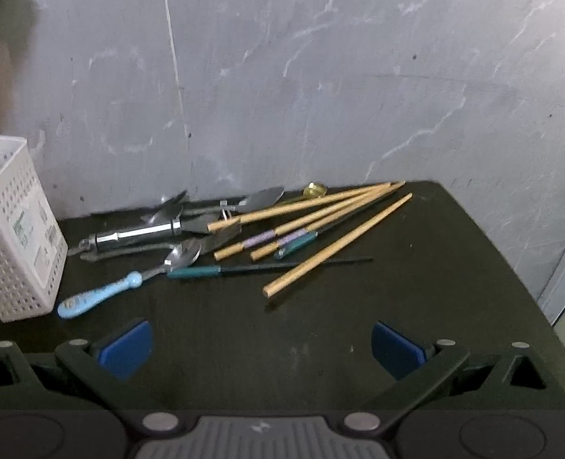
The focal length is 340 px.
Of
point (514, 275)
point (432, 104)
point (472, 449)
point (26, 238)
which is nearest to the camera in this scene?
point (472, 449)

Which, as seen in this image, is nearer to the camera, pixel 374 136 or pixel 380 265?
pixel 380 265

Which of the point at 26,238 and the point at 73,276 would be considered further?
the point at 73,276

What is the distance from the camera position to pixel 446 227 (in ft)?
1.123

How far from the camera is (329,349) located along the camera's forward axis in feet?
0.770

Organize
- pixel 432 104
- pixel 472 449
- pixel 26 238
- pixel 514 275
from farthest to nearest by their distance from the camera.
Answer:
pixel 432 104 → pixel 514 275 → pixel 26 238 → pixel 472 449

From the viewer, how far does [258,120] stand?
1.161 ft

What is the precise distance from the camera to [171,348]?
9.33 inches

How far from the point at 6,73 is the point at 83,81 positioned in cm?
10.7

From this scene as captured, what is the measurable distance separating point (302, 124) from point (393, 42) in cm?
13.8

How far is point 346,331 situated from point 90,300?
8.62 inches

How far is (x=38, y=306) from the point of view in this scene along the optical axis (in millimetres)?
251

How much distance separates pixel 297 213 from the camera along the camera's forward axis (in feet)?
1.218

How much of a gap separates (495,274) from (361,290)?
0.139 metres

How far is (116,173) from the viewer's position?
0.364 meters

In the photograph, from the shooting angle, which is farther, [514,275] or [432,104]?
[432,104]

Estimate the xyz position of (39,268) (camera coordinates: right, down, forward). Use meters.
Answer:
(-0.217, 0.035, 0.249)

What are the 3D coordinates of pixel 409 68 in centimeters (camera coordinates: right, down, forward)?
(14.3, -17.8, 33.3)

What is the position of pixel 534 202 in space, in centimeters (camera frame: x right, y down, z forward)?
(43.8, -4.7, 47.4)

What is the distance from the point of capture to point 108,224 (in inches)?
14.61

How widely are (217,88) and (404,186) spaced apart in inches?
9.94

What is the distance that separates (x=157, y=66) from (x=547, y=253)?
2.494 ft

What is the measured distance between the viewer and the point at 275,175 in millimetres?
396
